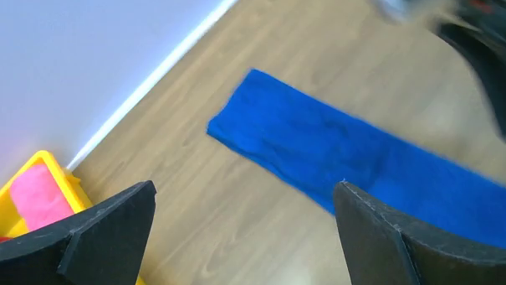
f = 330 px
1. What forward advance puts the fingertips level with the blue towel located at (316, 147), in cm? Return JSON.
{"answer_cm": 19.2}
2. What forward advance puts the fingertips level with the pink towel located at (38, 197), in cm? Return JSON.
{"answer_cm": 16.0}
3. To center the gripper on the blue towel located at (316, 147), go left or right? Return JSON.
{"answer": "right"}
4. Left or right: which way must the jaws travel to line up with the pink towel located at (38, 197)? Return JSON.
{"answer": "left"}
